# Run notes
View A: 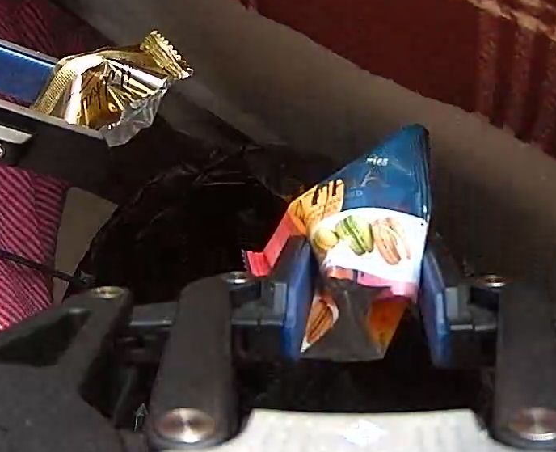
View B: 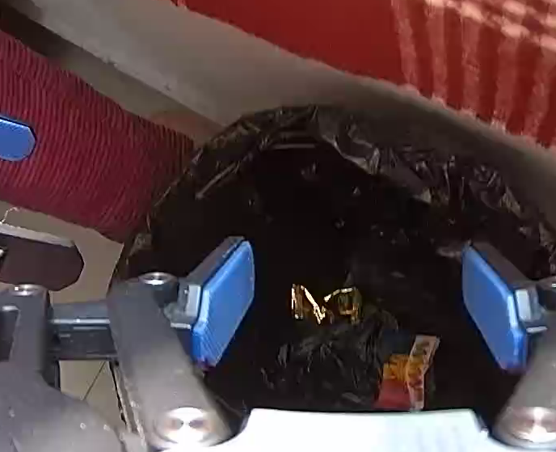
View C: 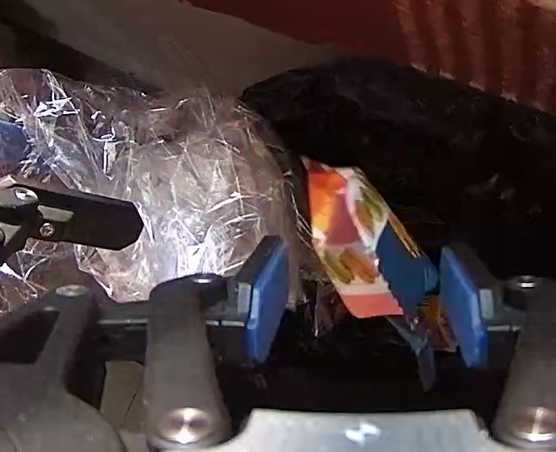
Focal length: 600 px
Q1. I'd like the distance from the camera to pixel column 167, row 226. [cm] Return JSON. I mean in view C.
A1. {"result_cm": 22.8}

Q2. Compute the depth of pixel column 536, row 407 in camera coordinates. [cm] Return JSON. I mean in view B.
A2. {"result_cm": 6.1}

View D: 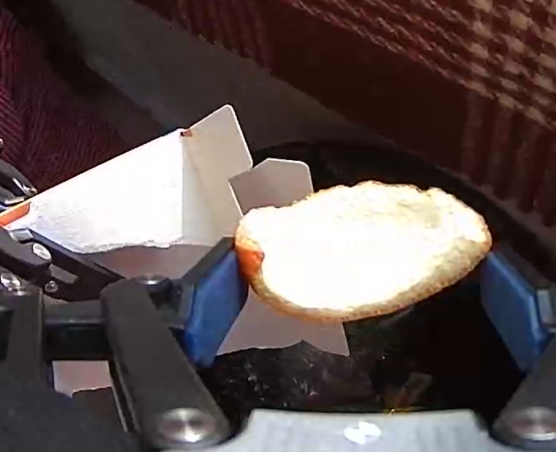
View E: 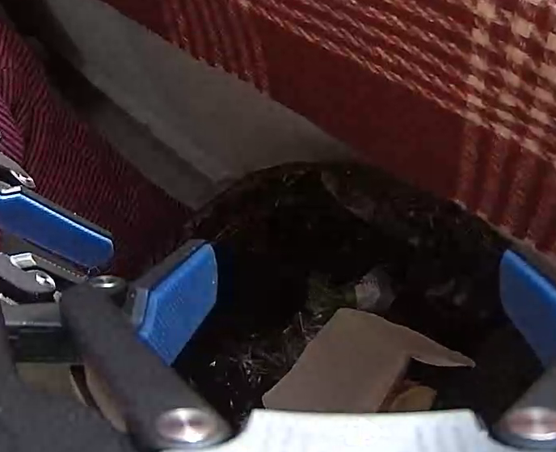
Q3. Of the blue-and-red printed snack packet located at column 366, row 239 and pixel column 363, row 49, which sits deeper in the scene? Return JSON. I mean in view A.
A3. {"result": "pixel column 363, row 49"}

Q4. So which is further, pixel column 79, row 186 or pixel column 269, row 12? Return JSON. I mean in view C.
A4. {"result": "pixel column 269, row 12"}

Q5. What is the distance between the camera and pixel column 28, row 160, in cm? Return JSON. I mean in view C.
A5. {"result_cm": 20.3}

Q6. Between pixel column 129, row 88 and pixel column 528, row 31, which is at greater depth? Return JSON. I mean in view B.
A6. {"result": "pixel column 129, row 88"}

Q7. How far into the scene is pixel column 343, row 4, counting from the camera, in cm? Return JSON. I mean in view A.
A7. {"result_cm": 22.4}

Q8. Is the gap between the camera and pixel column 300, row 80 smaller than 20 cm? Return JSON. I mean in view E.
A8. {"result": false}

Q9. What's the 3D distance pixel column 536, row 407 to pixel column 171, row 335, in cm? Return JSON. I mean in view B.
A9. {"result_cm": 4.8}

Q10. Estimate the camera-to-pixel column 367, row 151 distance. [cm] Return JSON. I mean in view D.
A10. {"result_cm": 40.7}

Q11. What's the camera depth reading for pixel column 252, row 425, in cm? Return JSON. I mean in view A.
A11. {"result_cm": 6.3}

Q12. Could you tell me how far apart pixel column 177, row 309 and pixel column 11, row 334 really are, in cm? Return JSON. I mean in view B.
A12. {"result_cm": 2.8}

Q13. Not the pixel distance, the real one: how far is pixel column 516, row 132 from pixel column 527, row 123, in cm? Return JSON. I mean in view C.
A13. {"result_cm": 1.0}

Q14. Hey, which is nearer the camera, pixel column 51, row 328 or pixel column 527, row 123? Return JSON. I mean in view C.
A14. {"result": "pixel column 51, row 328"}

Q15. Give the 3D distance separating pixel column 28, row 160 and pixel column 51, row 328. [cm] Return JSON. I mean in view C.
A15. {"result_cm": 13.0}

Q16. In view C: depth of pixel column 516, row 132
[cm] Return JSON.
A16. {"result_cm": 32.5}

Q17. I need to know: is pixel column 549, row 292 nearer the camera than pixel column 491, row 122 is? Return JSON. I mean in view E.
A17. {"result": true}

